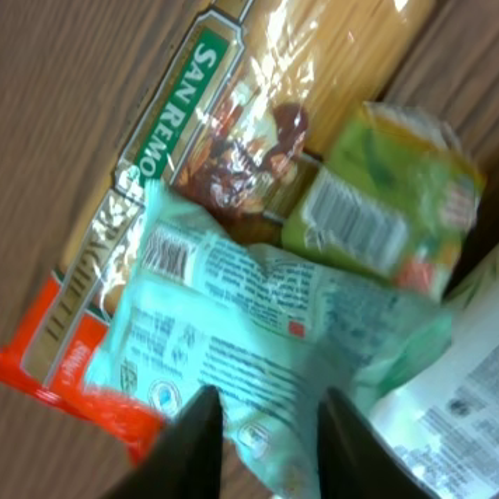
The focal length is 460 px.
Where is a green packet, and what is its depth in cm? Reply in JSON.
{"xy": [379, 223], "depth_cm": 16.2}
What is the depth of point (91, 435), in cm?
25.2
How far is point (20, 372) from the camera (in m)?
0.212
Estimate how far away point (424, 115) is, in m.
0.183
